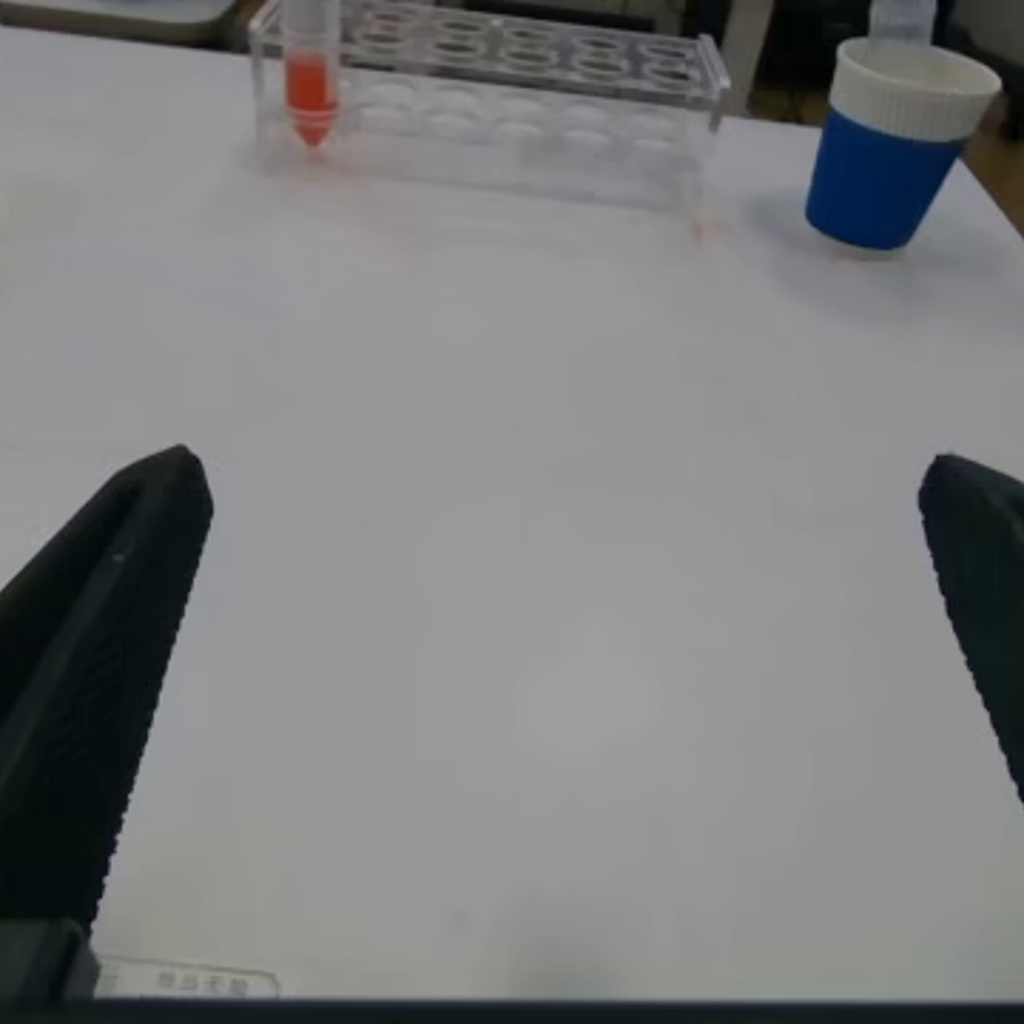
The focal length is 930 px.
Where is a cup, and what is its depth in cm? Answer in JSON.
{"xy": [911, 89], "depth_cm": 42.4}
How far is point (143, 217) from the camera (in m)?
0.45
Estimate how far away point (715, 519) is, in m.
0.34
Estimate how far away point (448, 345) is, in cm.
40.0
